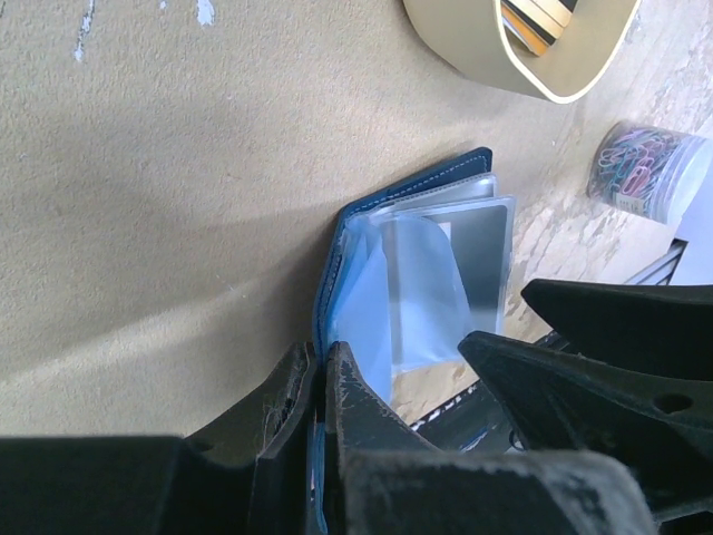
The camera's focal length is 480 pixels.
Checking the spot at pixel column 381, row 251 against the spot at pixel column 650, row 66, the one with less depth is the spot at pixel column 381, row 251.
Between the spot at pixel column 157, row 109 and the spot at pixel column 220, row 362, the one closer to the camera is the spot at pixel column 157, row 109.
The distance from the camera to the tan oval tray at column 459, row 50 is 16 cm.
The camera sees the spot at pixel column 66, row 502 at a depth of 3 cm.
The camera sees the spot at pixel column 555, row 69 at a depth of 20 cm.
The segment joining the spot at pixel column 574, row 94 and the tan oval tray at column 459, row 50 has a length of 5 cm.
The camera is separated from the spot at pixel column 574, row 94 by 18 cm.
